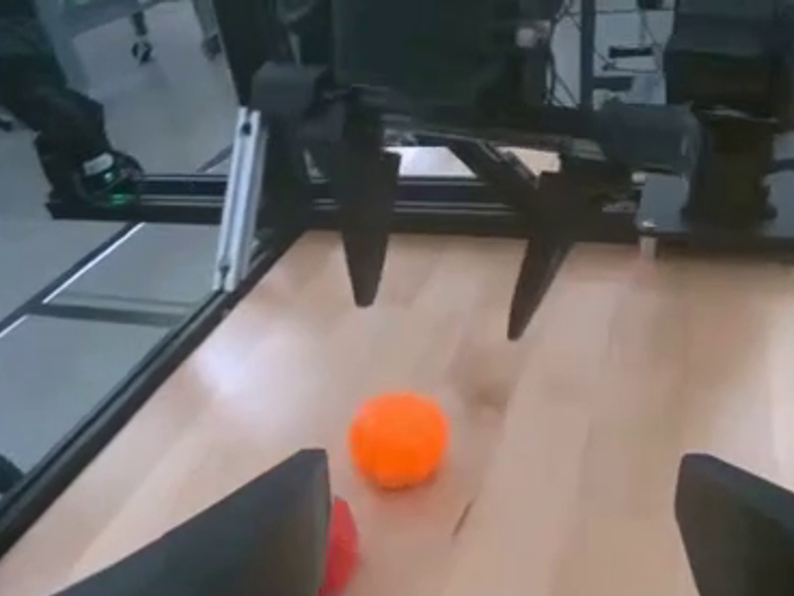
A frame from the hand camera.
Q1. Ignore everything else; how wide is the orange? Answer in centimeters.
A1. 5.0

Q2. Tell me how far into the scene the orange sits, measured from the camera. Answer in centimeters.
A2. 35.5

